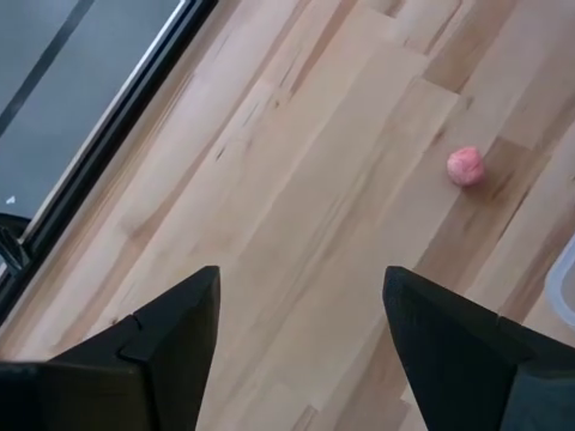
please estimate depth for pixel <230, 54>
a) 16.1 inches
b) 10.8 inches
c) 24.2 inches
a
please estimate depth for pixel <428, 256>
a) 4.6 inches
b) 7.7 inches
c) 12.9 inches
c
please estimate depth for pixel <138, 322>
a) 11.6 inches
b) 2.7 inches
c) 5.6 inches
b
